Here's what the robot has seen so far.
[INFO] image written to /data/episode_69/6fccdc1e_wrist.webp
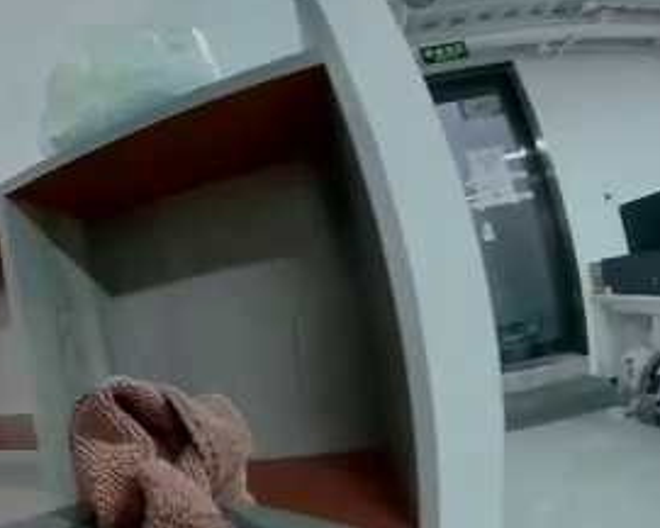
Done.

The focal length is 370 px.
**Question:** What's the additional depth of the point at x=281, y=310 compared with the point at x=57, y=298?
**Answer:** roughly 88mm

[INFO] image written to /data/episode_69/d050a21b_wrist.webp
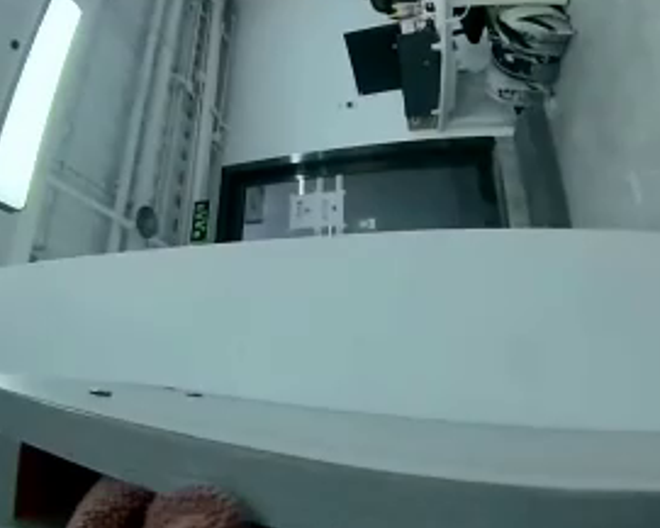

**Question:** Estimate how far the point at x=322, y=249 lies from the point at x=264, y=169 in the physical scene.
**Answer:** roughly 3662mm

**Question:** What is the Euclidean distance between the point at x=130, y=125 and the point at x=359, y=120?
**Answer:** roughly 2117mm

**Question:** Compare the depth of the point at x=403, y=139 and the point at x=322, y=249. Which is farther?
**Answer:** the point at x=403, y=139

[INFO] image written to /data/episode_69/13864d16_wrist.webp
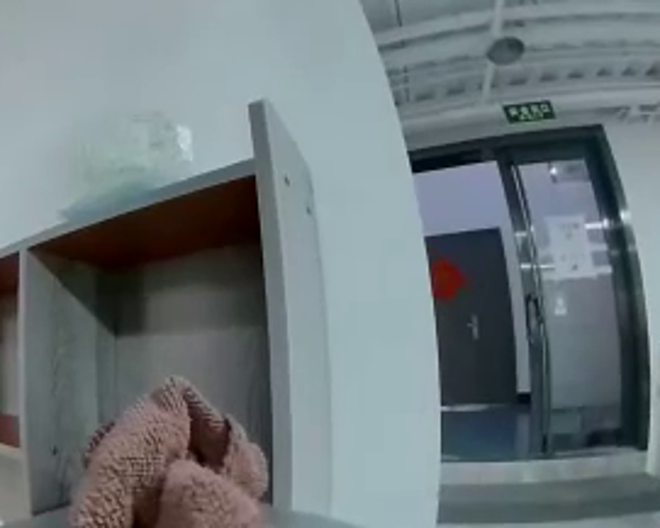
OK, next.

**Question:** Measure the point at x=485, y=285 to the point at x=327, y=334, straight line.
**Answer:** roughly 2970mm

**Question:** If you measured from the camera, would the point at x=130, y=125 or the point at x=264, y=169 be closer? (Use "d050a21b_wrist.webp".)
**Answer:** the point at x=130, y=125

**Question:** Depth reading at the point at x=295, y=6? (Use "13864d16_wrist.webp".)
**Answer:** roughly 428mm

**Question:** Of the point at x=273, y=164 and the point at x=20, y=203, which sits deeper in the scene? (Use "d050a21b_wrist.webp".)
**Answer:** the point at x=273, y=164

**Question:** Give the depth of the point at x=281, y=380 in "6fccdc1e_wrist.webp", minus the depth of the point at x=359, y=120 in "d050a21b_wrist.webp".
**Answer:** -3367mm

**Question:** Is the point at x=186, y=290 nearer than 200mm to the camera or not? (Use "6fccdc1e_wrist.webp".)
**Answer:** no

